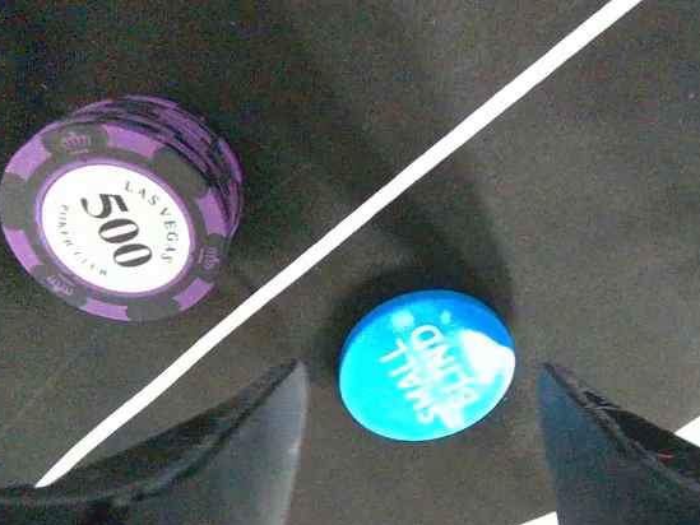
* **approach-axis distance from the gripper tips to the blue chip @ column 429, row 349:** 0.6 cm
